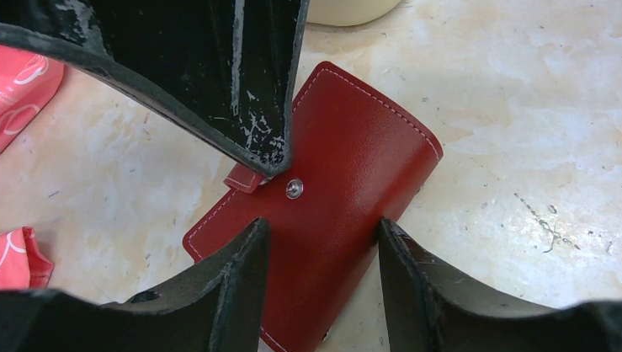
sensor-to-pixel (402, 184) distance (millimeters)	146
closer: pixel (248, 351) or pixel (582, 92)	pixel (248, 351)
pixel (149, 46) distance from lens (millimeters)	90
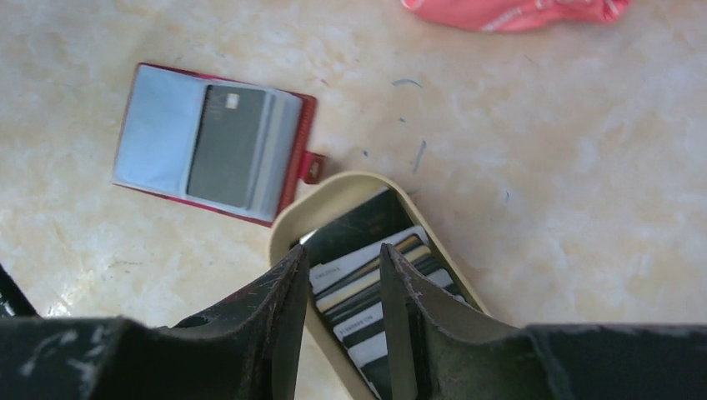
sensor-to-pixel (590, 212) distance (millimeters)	240
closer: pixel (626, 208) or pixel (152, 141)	pixel (626, 208)
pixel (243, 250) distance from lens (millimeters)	283
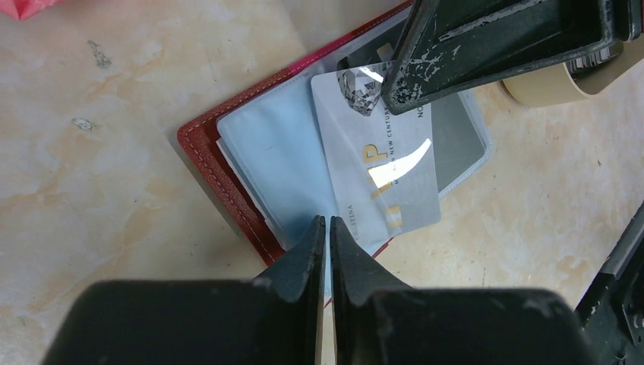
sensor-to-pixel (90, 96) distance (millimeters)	117
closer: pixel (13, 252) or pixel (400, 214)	pixel (13, 252)
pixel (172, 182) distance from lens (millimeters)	130
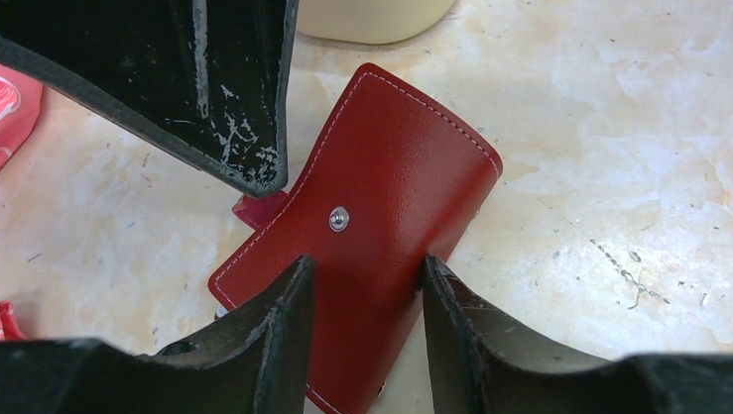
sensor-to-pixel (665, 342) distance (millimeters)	143
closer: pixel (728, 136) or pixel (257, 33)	pixel (257, 33)
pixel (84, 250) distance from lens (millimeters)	209
